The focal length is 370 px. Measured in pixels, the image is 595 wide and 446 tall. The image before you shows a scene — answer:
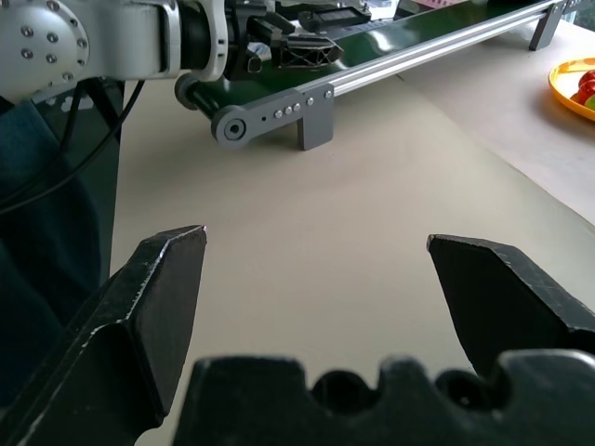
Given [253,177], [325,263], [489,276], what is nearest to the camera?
[489,276]

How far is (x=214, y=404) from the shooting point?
4.3 centimetres

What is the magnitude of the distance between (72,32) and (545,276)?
27.8 centimetres

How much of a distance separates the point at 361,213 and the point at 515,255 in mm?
253

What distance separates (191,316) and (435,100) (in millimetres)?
471

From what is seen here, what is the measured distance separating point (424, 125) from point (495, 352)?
1.298 ft

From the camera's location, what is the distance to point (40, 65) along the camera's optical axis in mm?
224

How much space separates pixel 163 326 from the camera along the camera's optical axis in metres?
0.068

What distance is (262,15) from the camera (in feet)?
1.018

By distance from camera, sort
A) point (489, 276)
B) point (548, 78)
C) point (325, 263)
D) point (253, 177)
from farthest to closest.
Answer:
point (548, 78)
point (253, 177)
point (325, 263)
point (489, 276)

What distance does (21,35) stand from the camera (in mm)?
212

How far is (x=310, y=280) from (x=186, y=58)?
19.7 centimetres

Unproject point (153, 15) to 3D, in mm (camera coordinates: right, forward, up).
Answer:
(-98, 254, 144)

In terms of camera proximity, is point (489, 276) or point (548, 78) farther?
point (548, 78)

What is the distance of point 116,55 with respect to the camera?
0.252m

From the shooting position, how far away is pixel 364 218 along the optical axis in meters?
0.321

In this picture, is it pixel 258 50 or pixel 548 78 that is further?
pixel 548 78

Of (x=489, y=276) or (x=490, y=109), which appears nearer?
(x=489, y=276)

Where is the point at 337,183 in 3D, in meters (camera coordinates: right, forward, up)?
(0.041, 0.358, 0.037)

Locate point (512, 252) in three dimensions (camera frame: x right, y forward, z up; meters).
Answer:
(0.045, 0.075, -0.006)

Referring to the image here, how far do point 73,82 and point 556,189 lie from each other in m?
0.410

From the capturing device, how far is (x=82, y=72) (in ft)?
0.802

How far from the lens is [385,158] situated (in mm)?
385
